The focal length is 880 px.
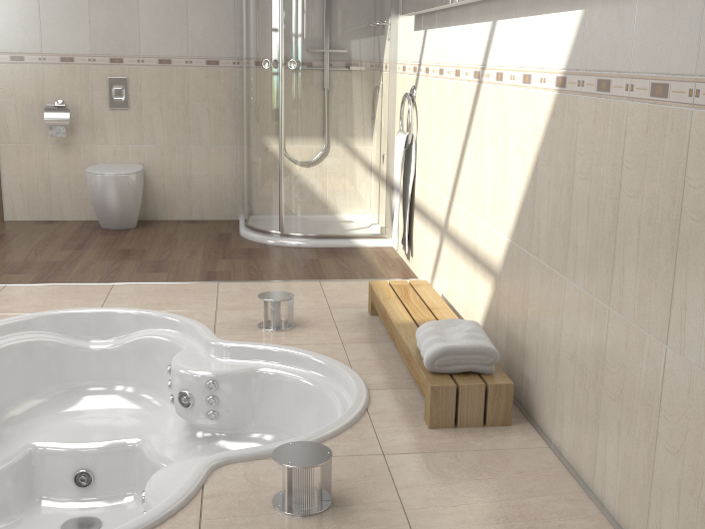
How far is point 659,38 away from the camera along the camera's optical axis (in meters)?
1.92

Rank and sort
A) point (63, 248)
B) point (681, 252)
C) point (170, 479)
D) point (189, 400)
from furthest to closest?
1. point (63, 248)
2. point (189, 400)
3. point (170, 479)
4. point (681, 252)

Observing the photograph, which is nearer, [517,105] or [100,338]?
[517,105]

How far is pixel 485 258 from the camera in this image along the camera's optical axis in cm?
329

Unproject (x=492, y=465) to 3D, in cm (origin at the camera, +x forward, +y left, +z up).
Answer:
(244, -39, -56)

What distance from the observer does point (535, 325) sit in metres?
2.73

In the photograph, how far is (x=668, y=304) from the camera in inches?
74.1

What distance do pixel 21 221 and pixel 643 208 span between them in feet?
15.6

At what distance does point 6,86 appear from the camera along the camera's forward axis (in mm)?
5638

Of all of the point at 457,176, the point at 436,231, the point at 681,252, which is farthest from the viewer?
the point at 436,231

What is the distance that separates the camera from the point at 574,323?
241 centimetres

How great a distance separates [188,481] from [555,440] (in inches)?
41.5

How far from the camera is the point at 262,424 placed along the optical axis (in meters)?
3.36

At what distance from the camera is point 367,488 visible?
2.30 m

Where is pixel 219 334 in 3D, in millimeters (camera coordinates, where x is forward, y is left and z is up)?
(3545, 531, -282)

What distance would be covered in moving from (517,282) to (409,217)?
1867 mm

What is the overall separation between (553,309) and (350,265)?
2.27 meters

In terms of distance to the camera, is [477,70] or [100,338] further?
[100,338]

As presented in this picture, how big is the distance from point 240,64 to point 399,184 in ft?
5.89

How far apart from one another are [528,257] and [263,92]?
276 centimetres

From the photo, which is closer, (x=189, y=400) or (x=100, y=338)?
(x=189, y=400)

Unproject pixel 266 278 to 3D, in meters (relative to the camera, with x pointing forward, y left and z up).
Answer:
(4.45, 0.43, -0.07)

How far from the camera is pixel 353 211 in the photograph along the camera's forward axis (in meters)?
5.22
